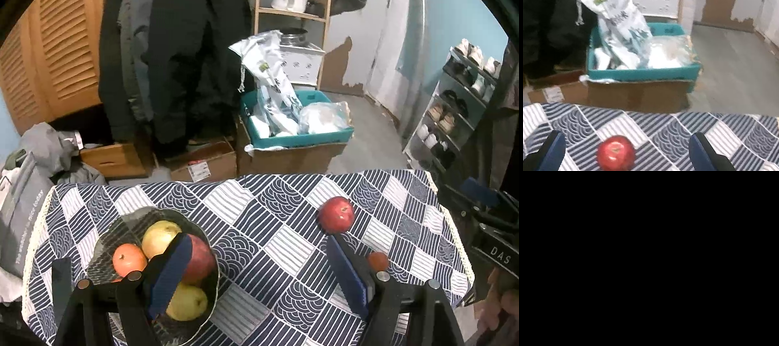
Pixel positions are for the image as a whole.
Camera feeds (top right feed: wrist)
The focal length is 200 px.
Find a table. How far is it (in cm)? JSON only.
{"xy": [747, 133], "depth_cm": 37.9}
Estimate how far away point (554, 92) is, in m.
0.796
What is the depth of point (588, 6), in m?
0.541
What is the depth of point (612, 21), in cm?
57.7
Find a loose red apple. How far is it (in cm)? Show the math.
Position in the image: (616, 155)
Opposite edges: (596, 155), (635, 155)
Size in pixels = 635 - 596 = 39 px
Actual size ~ 6.6 cm
Distance = focal length * actual size / size in pixels = 200 * 6.6 / 39 = 33.8 cm
